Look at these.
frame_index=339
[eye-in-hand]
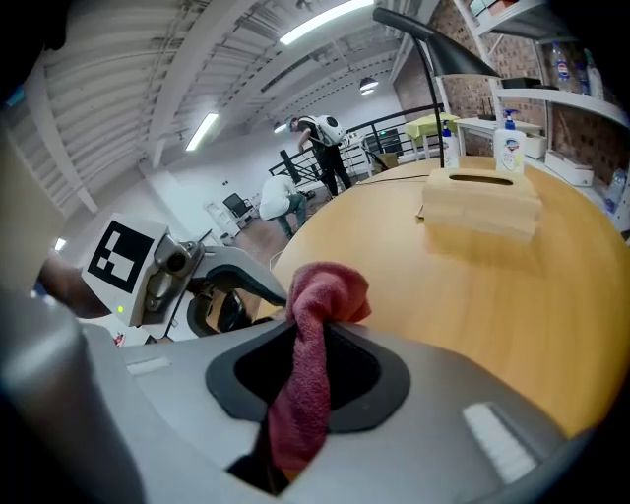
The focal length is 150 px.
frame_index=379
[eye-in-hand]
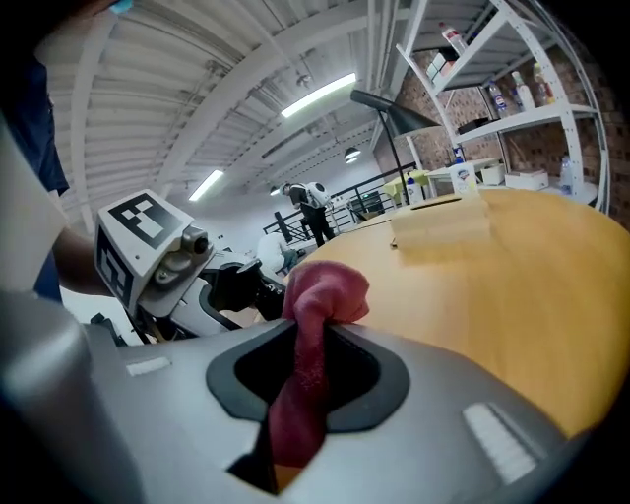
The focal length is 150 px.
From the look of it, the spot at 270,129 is 9 ft from the camera.
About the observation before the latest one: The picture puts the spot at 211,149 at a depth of 11 ft.
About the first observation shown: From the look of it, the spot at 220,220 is 12 ft from the camera.
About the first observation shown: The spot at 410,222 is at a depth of 1 ft.
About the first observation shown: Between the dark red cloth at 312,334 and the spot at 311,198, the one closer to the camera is the dark red cloth at 312,334.
